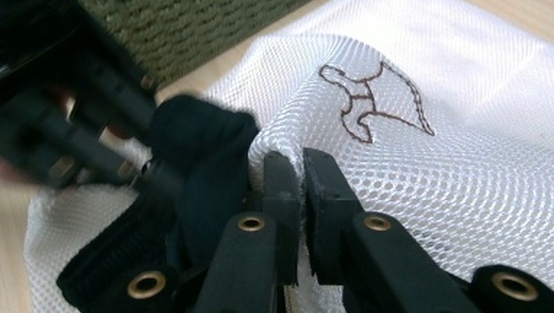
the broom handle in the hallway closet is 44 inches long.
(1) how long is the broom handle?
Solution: 44 inches
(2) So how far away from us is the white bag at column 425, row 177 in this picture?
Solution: That's 14.0 cm.
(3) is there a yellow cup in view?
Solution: no, there's no yellow cup here.
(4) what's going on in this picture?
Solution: a black gripper is pinching some white mesh fabric with a brown stitched outline on it, with more black gripper parts at the left and a green textured thing behind.
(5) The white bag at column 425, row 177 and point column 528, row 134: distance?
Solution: Looks like 19.4 cm.
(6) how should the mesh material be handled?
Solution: pinch a fold of it and pull gently so the mesh doesn't snag or tear.
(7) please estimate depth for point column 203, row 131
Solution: Its depth is about 15.8 cm.
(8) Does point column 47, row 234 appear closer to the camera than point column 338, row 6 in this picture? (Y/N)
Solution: Y
